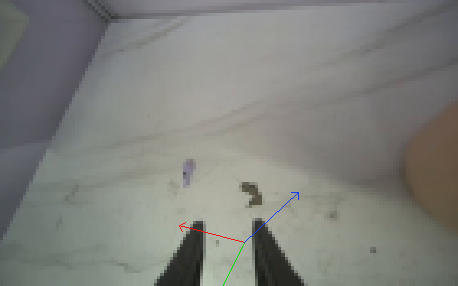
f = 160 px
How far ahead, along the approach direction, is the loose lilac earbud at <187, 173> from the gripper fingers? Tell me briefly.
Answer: About 12.8 cm along the axis.
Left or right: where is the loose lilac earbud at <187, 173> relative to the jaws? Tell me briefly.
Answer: I'm going with left.
